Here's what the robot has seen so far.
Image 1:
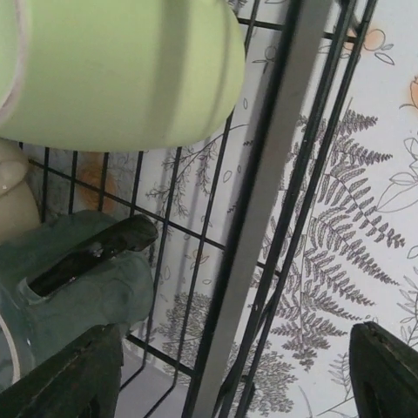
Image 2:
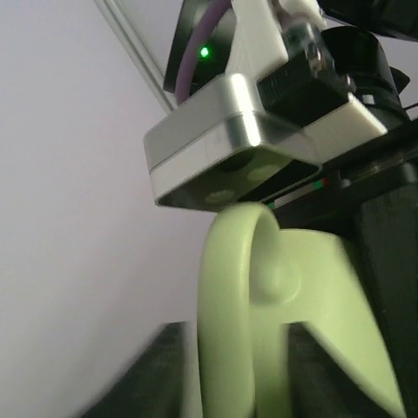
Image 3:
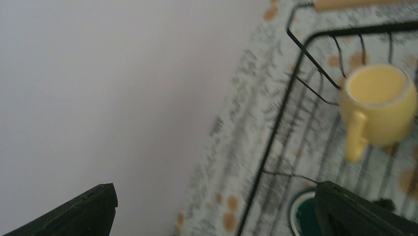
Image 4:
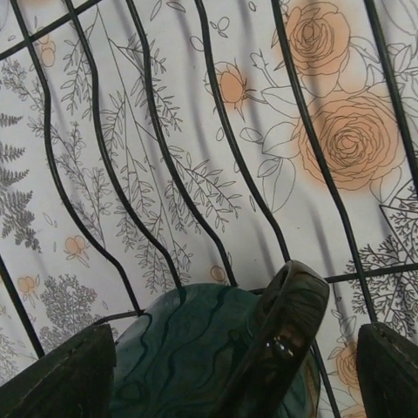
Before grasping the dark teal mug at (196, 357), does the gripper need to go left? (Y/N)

Y

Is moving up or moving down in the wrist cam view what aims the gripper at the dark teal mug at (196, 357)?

down

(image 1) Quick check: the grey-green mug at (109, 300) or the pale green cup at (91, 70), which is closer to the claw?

pale green cup

